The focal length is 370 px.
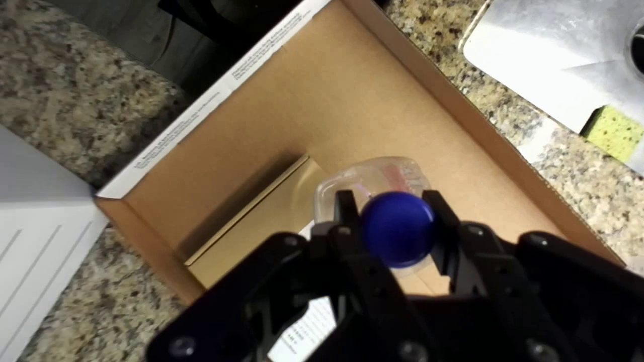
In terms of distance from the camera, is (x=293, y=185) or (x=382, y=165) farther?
(x=293, y=185)

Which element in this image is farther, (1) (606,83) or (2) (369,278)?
(1) (606,83)

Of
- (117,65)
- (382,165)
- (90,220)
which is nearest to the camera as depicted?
(382,165)

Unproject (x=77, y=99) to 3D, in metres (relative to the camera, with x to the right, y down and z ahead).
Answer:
(-0.260, -0.086, 0.387)

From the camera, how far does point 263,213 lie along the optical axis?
1.178 ft

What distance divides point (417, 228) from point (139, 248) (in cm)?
29.4

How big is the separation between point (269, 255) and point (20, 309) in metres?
0.348

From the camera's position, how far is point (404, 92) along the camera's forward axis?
1.278 ft

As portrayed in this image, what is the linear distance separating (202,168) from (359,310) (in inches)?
12.98

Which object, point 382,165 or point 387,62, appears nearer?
point 382,165

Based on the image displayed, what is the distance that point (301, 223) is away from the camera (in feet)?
1.180

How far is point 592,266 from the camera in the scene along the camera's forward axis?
10.8 cm

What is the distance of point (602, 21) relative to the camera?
0.560m

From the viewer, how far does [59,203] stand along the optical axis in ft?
0.983

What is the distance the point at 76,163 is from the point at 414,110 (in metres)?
0.359

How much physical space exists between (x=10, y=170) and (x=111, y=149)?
0.321 ft

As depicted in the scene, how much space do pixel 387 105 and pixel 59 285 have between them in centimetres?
37.8

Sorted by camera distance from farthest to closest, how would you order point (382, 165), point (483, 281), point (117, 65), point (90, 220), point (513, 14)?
point (513, 14) → point (117, 65) → point (90, 220) → point (382, 165) → point (483, 281)

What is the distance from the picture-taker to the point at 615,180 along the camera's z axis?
15.53 inches

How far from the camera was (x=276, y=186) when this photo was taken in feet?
1.185

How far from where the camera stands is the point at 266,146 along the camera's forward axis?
15.19 inches

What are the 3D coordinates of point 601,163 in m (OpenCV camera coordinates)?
(0.296, -0.020, 0.394)

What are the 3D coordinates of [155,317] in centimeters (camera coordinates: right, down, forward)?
(-17.6, 14.2, 38.5)
